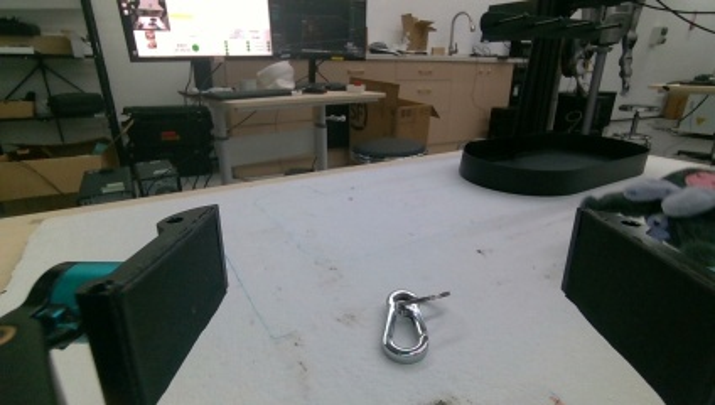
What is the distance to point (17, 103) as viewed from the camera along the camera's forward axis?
2377 millimetres

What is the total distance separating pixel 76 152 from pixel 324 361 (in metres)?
2.845

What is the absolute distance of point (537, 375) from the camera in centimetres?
17.3

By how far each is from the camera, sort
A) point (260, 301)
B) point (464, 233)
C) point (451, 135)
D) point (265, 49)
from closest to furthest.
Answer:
point (260, 301)
point (464, 233)
point (265, 49)
point (451, 135)

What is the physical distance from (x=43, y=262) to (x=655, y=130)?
16.029 ft

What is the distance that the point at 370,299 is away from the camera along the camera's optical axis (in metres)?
0.228

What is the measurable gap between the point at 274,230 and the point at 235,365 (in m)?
0.156

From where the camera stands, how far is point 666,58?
360.2 centimetres

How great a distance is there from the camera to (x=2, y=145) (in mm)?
2472

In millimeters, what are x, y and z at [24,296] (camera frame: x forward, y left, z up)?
(232, 213, -60)

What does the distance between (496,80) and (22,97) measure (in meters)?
3.687

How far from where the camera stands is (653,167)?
1.713ft

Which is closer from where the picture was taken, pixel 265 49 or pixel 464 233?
pixel 464 233

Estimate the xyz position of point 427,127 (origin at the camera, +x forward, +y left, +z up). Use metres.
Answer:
(2.509, -0.477, 0.514)

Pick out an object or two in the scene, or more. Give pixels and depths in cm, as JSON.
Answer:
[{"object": "silver carabiner", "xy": [405, 326], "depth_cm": 20.5}]

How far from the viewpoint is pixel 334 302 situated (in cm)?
22.5

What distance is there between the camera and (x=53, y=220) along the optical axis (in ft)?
1.129

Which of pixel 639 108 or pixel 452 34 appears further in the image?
pixel 639 108
